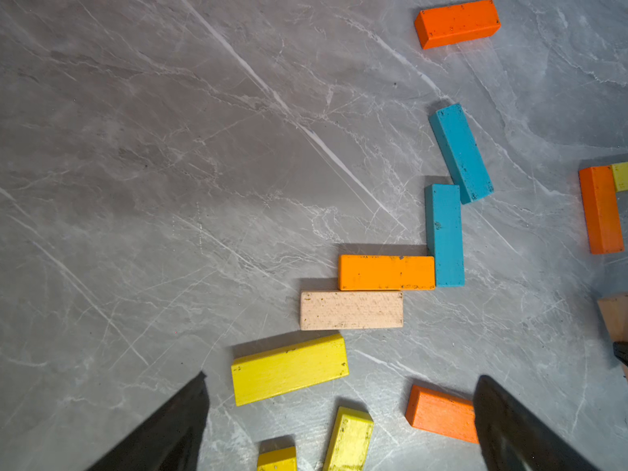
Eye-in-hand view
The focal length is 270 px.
Query: wrist view, fingers at the orange block at [453, 24], up or down?
Result: Up
Query: what's the in-plane offset to the yellow wooden plank at [277, 465] from the tool tip's line
Answer in centimeters. Roughly is fine.
Result: Left by 5 cm, down by 15 cm
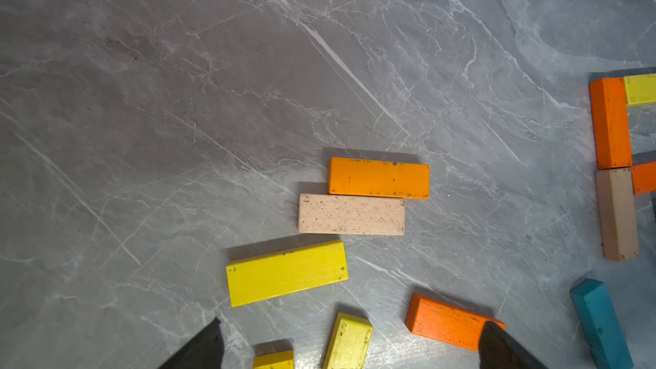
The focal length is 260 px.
Query: wrist view, fingers at the yellow plank at [272, 367], up or down?
Result: Down
